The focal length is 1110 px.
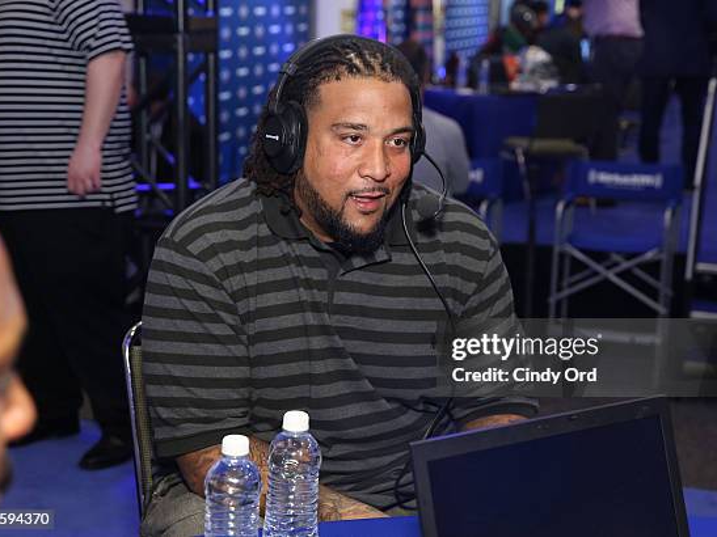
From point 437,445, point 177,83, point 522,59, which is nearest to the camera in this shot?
point 437,445

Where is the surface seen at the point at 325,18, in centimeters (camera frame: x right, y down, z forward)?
(-24, -179, 801)

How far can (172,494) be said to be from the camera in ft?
5.84

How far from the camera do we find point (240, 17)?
6789mm

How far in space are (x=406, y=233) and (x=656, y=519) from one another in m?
0.73

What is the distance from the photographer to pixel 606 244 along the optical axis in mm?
4729

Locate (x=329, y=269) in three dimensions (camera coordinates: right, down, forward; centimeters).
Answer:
(-5, 0, 182)

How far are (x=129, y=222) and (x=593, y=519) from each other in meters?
2.46

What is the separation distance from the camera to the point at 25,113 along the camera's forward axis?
313 centimetres

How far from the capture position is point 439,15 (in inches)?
466

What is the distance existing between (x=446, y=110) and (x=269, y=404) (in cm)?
578

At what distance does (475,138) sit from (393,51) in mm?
5599

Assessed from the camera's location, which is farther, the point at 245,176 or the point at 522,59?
the point at 522,59

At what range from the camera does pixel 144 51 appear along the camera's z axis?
4121 mm

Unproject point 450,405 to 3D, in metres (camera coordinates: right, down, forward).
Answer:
(0.15, 0.23, 1.88)

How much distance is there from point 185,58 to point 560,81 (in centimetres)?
515

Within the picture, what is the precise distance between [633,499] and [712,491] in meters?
2.36

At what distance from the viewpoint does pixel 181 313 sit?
5.68ft

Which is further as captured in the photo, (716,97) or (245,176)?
(716,97)

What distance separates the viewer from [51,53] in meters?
3.09

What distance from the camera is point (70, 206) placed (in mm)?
3233

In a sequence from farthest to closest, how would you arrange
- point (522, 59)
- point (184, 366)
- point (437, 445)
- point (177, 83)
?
1. point (522, 59)
2. point (177, 83)
3. point (184, 366)
4. point (437, 445)

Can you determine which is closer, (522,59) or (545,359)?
(545,359)
